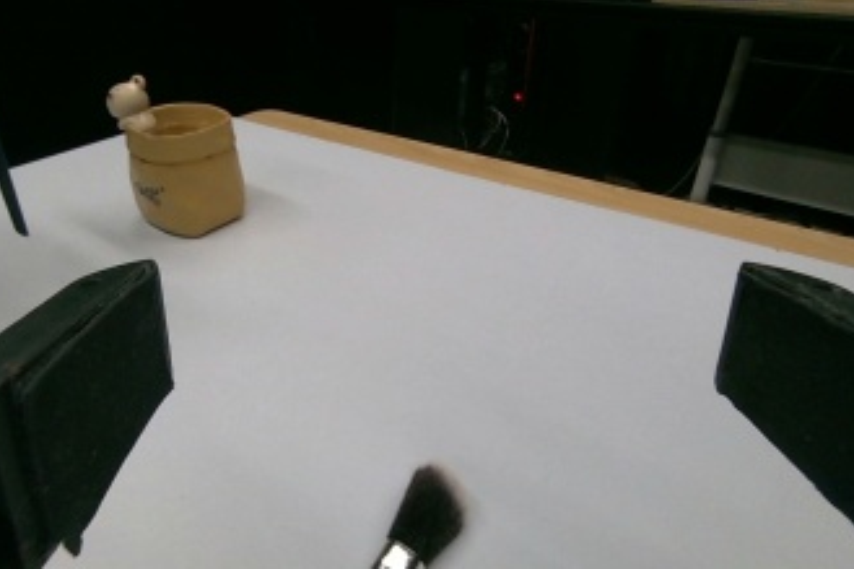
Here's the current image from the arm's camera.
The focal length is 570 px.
Q: I'm wondering whether the cup is less wide than 10 cm. Answer yes or no.
A: Yes.
Q: Work out how far the cup is from the camera's viewpoint.
A: 37.4 cm.
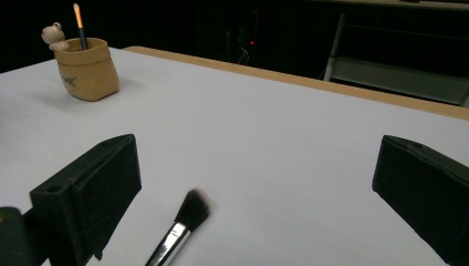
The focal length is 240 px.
Q: Work out how far the makeup brush at (194, 211) is from the camera's viewpoint.
A: 18.7 cm.
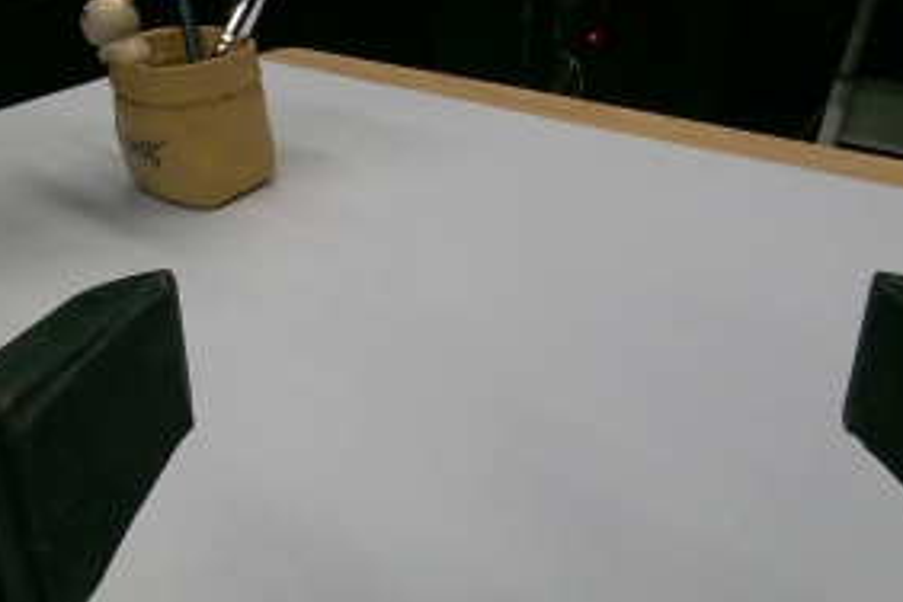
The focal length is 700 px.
Q: Work out how far the cup at (193, 123) is from the camera's viewpoint.
A: 34.2 cm.
